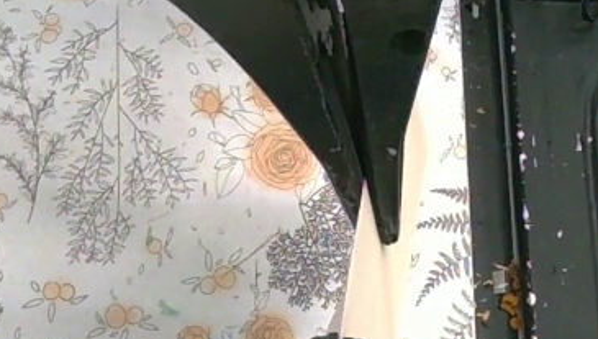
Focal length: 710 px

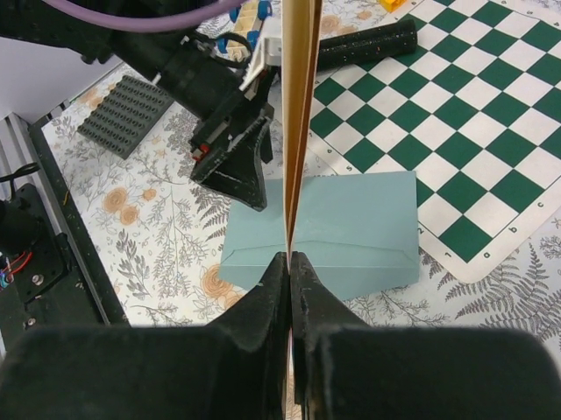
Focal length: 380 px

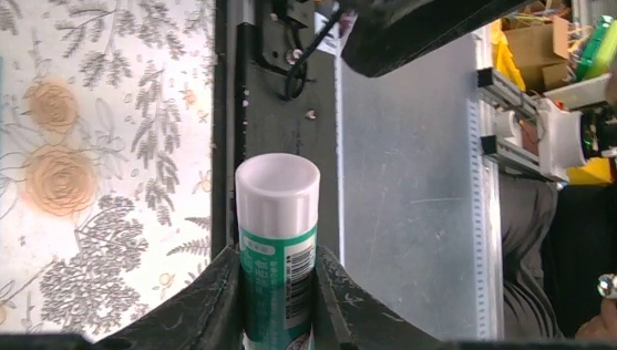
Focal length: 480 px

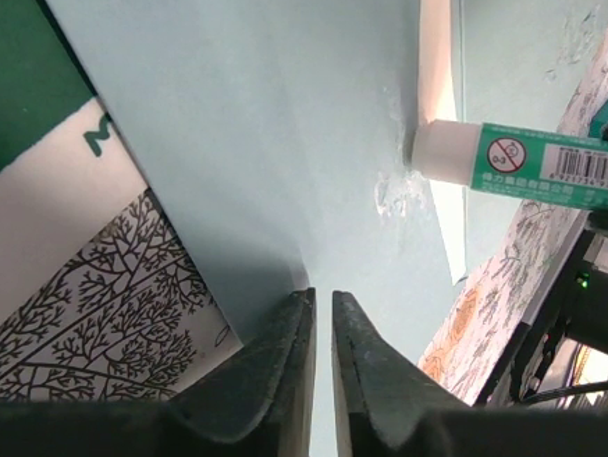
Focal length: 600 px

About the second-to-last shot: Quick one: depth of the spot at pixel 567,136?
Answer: 955 mm.
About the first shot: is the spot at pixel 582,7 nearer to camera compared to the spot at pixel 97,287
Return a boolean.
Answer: False
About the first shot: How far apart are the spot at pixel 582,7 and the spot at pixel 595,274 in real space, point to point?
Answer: 168 mm.
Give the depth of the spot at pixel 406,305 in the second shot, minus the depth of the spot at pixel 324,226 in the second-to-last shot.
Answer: -76 mm.
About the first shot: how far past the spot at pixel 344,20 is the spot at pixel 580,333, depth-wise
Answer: 239 mm.
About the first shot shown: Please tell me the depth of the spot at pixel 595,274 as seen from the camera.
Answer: 393 mm.
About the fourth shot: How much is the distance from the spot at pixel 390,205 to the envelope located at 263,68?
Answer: 76 mm.
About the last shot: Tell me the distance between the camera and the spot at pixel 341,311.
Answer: 126 mm.
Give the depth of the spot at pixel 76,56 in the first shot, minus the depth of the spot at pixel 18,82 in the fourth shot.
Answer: 351 mm.
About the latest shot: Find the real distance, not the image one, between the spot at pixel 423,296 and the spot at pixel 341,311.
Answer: 107 mm.
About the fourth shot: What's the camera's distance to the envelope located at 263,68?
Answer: 111 mm.
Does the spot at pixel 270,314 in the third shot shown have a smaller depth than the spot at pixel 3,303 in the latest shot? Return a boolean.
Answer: False
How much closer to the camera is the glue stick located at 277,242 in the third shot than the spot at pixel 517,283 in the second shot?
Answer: 229 mm.
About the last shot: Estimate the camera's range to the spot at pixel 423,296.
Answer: 226 mm.
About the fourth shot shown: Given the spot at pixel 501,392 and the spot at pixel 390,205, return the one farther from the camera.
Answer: The spot at pixel 501,392.
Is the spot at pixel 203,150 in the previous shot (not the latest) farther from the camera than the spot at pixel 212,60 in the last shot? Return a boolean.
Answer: True
